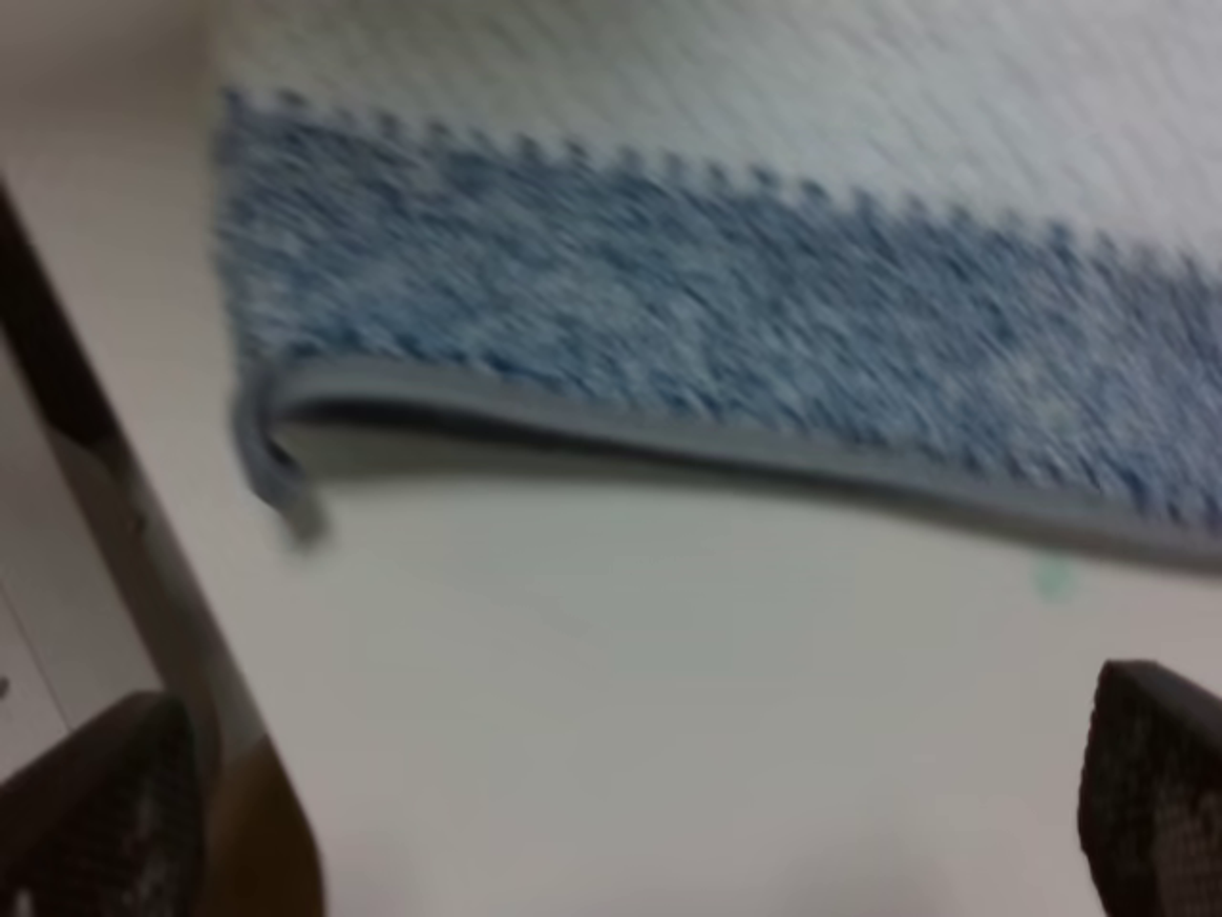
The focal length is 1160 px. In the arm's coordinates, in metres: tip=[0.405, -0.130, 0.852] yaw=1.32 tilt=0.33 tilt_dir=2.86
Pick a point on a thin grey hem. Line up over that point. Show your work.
Thin grey hem: pixel (329, 386)
Spot straight below the gripper: (602, 573)
Error right in the picture ≈ -0.047 m
Error up in the picture ≈ 0.037 m
Picture right, in the arm's axes = (cos(yaw), sin(yaw)) = (cos(1.32), sin(1.32)) = (0.248, 0.969)
Picture up, in the arm's axes = (-sin(yaw), cos(yaw)) = (-0.969, 0.248)
Move = error right · picture right + error up · picture up = -0.047 · (0.248, 0.969) + 0.037 · (-0.969, 0.248) = (-0.048, -0.036) m
Goal = tip + move = (0.405, -0.130) + (-0.048, -0.036) = (0.357, -0.166) m
Distance to move = √((-0.048)² + (-0.036)²) = 0.060 m
Lined up before moving (within 0.02 m)? 0.060 ≥ 0.02, so no
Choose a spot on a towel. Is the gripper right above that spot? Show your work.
Towel: pixel (875, 243)
Spot straight below the gripper: (602, 573)
Error right in the picture ≈ 0.048 m
Error up in the picture ≈ 0.064 m
Picture right, in the arm's axes = (cos(yaw), sin(yaw)) = (cos(1.32), sin(1.32)) = (0.248, 0.969)
Picture up, in the arm's axes = (-sin(yaw), cos(yaw)) = (-0.969, 0.248)
Move = error right · picture right + error up · picture up = 0.048 · (0.248, 0.969) + 0.064 · (-0.969, 0.248) = (-0.050, 0.062) m
Goal = tip + move = (0.405, -0.130) + (-0.050, 0.062) = (0.355, -0.068) m
Distance to move = √((-0.050)² + 0.062²) = 0.080 m
Lined up (within 0.02 m)? 0.080 ≥ 0.02, so no
